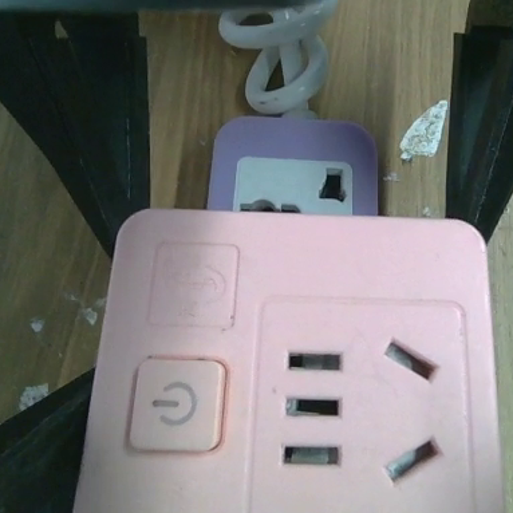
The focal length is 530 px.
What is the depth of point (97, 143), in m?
0.114
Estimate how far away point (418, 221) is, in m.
0.085
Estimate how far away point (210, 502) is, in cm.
7.0
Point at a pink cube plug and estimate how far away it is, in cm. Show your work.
Location: (298, 378)
Endpoints: (97, 367), (494, 367)
Size in pixels = 494 - 97 = 397 px
True size ≈ 5.8 cm
Depth = focal length * true size / size in pixels = 530 * 5.8 / 397 = 7.7 cm
